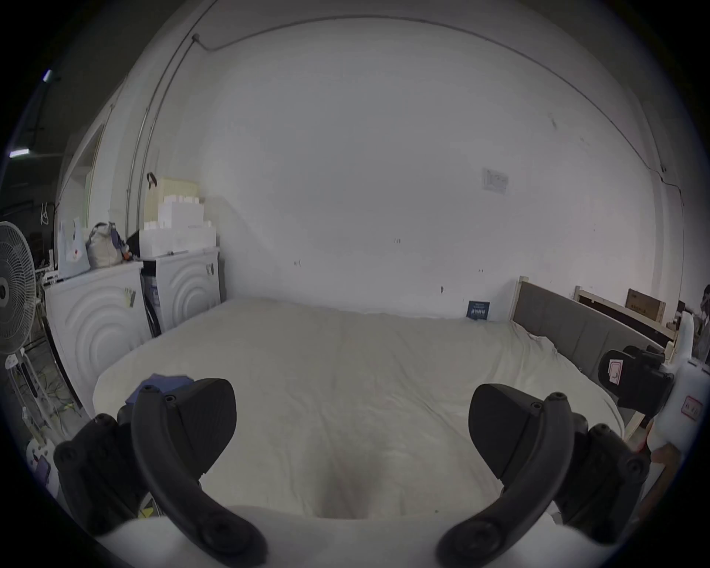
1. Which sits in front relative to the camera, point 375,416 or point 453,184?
Point 375,416.
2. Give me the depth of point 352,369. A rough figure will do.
Roughly 28 inches.
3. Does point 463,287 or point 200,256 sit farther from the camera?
Point 463,287.
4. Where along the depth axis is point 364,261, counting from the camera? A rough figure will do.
Roughly 52 inches.
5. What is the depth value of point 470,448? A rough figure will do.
Roughly 15 inches.
